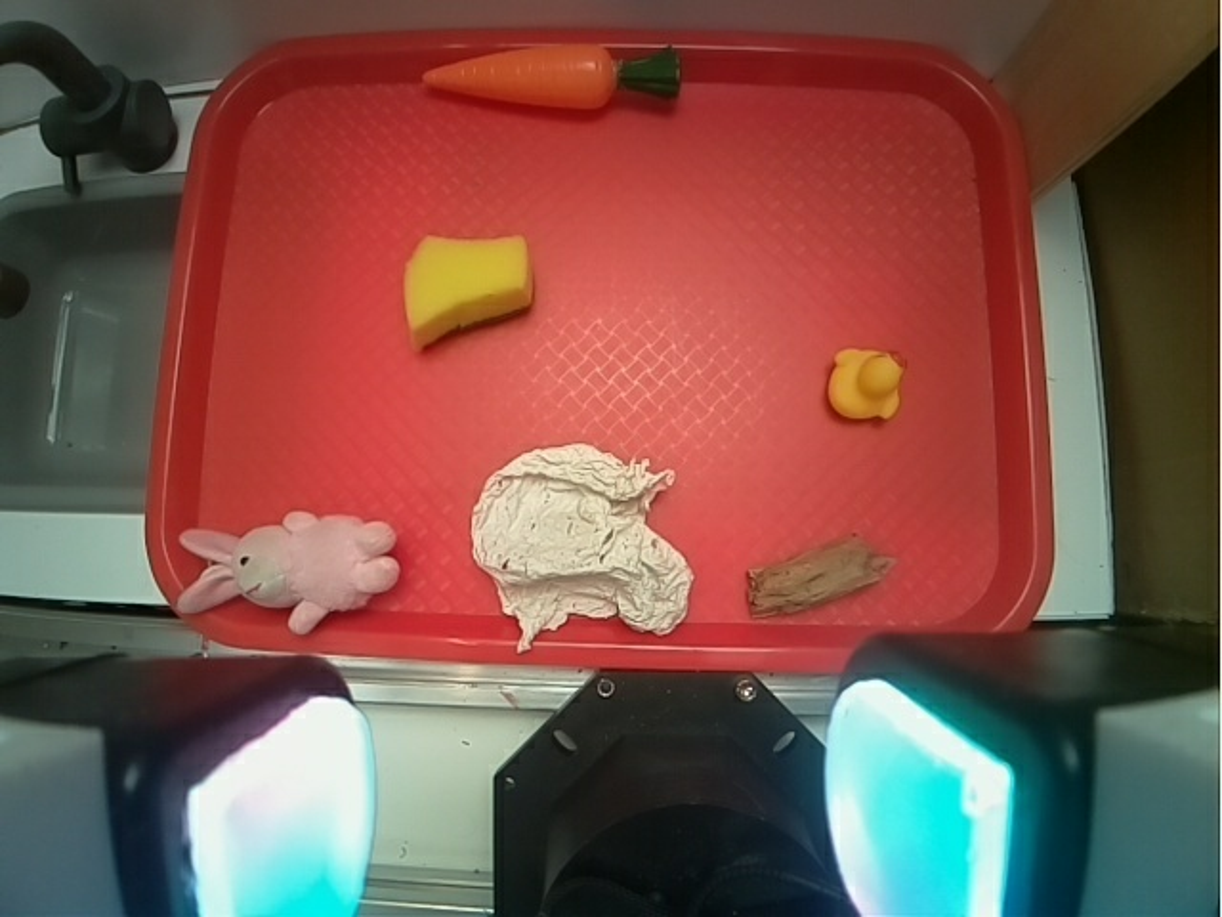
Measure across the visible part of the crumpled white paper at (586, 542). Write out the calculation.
Physical size ≈ 8.2 cm
Edge pixels: (474, 556), (656, 534)
Size in pixels = √((656 − 474)² + (556 − 534)²) = 183 px
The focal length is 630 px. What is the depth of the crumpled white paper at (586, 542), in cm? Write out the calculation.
Depth = focal length × physical size / size in pixels = 630 × 8.2 / 183 = 28.2 cm
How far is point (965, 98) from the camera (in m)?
0.301
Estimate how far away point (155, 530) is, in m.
0.293
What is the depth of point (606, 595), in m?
0.283
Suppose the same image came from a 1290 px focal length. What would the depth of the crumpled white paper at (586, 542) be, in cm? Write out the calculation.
Depth = focal length × physical size / size in pixels = 1290 × 8.2 / 183 = 57.8 cm
